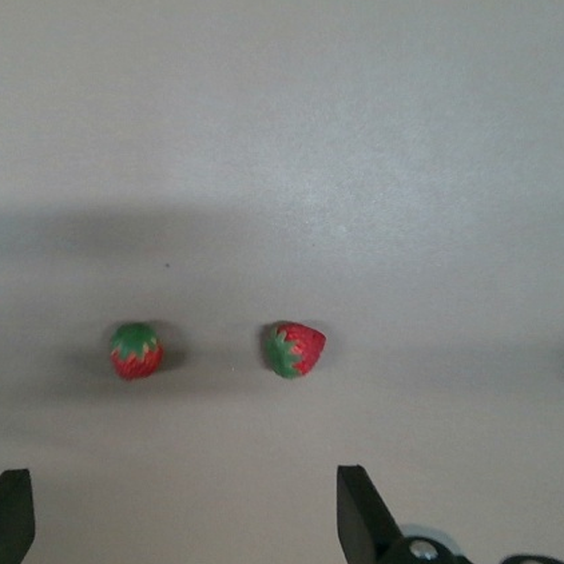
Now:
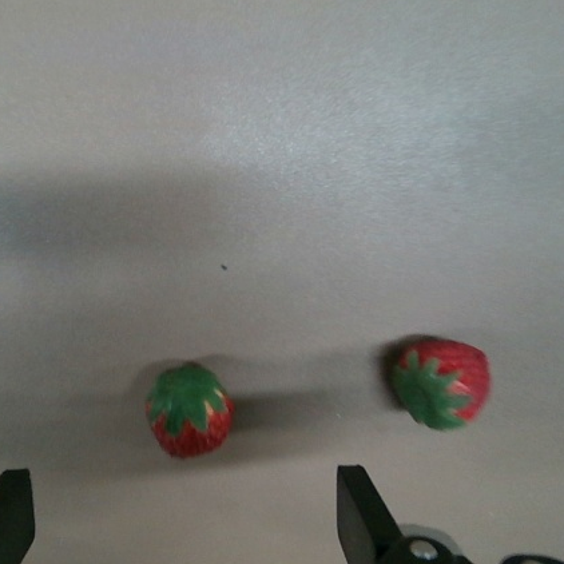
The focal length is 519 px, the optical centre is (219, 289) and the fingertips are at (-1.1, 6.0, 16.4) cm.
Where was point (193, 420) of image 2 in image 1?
[134, 353]
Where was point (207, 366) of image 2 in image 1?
[150, 326]
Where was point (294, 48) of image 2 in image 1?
[221, 139]
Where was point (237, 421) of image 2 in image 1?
[165, 363]
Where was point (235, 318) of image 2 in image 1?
[171, 298]
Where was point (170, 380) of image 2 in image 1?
[124, 329]
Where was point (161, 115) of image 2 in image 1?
[137, 170]
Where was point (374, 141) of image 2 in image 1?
[266, 197]
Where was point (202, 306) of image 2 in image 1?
[151, 289]
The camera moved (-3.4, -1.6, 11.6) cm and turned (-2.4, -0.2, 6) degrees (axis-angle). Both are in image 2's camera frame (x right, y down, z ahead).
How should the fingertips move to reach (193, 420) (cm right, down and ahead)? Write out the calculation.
Match in image 1: (134, 353)
Lens distortion: small
Without the rotation = (134, 353) rotated by (2.4, 0.2, -6) degrees = (142, 339)
Shift in y = 339 - 420 = -81 px
Pixels from centre = 339 - 289 = 50 px
Depth = (focal length * move down - pixels from centre * move ahead) / shift = (519 * (-1.6) - 50 * 11.6) / (-81) = (-830.4 - 580) / (-81) = -1410.4 / (-81) = 17.4 cm
Right of the camera = (x - centre x) * depth / focal length = (193 - 219) * 17.4 / 519 = -0.9 cm
Down from the camera = (y - centre y) * depth / focal length = (420 - 289) * 17.4 / 519 = 4.4 cm
From the fingertips = (right, down, depth) - fingertips = (-0.9, 4.4, 17.4) - (-1.1, 6.0, 16.4) = (0.2, -1.6, 1.0) cm
Would the fingertips close on that exact spot? maybe
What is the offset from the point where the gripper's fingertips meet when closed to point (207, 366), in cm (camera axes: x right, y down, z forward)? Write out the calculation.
Match in image 1: (150, 326)
Lens distortion: small
Without the rotation = (150, 326) rotated by (2.4, 0.2, -6) degrees = (155, 311)
Shift in y = 311 - 366 = -55 px
Pixels from centre = 311 - 289 = 22 px
Depth = (focal length * move down - pixels from centre * move ahead) / shift = (519 * (-1.6) - 22 * 11.6) / (-55) = (-830.4 - 255.2) / (-55) = -1085.6 / (-55) = 19.7 cm
Right of the camera = (x - centre x) * depth / focal length = (207 - 219) * 19.7 / 519 = -0.5 cm
Down from the camera = (y - centre y) * depth / focal length = (366 - 289) * 19.7 / 519 = 2.9 cm
From the fingertips = (right, down, depth) - fingertips = (-0.5, 2.9, 19.7) - (-1.1, 6.0, 16.4) = (0.6, -3.1, 3.3) cm
Would the fingertips close on that exact spot? no
